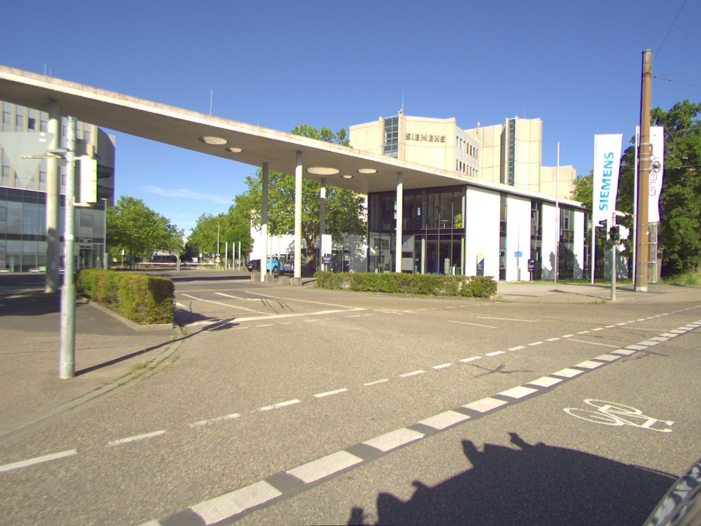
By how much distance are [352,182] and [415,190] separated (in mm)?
5753

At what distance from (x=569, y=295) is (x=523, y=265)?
23938 millimetres

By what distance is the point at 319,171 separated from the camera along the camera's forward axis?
3267cm

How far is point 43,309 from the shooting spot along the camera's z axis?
1209 cm

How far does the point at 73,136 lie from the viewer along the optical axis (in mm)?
5648

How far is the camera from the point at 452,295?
18.2m

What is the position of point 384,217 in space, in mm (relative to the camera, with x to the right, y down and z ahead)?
(3368, -4359, 42948)

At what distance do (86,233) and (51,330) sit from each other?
44669 mm

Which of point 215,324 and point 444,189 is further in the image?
point 444,189

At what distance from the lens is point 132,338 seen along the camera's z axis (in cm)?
845

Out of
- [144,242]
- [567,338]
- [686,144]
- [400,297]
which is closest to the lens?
[567,338]

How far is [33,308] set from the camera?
12.3 meters

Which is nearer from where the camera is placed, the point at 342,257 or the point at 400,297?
the point at 400,297

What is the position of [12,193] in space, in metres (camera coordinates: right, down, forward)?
(-32.66, -6.41, 41.78)

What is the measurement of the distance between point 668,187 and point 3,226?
5610 centimetres

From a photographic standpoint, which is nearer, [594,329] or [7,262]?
[594,329]

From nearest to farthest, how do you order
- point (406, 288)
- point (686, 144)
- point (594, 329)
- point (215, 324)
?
1. point (594, 329)
2. point (215, 324)
3. point (406, 288)
4. point (686, 144)

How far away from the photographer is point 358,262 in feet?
176

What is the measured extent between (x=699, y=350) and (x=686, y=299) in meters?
11.6

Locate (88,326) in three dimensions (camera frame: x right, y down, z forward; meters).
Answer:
(-5.79, 1.36, 9.59)

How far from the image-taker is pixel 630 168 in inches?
1163

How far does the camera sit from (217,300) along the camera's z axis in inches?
637

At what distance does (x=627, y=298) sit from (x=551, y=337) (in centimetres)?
1061
